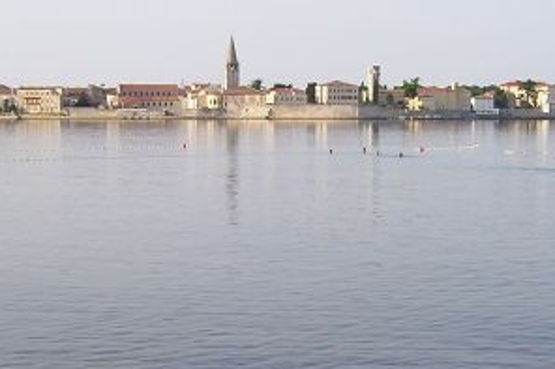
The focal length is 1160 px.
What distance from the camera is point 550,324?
22.0 m

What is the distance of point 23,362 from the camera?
18.7m

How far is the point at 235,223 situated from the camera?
1626 inches

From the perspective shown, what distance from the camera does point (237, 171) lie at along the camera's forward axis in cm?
7298

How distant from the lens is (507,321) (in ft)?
73.3

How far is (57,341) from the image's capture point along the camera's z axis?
20244 mm
